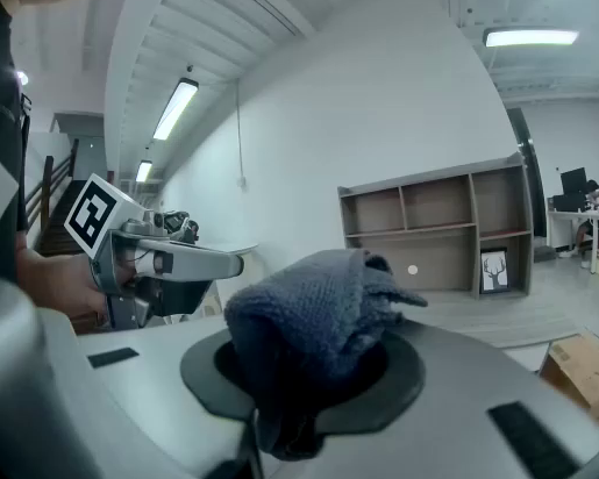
Q1. depth of the point at x=341, y=78
A rough figure will do. Spell it out.
A1. Eighty-nine centimetres

Q2. Please give distance of the shelf at x=439, y=227 from the point at x=341, y=78. A rough figure will do. Spell it out.
A2. One hundred thirteen centimetres

Q3. Tell me how far into the scene the shelf at x=439, y=227 sits, measured from the camera. A rough figure will do. Spell it out.
A3. Sixty-three centimetres

Q4. Figure out whether the point at x=235, y=212 or the point at x=322, y=72 is nearer the camera.
A4. The point at x=322, y=72

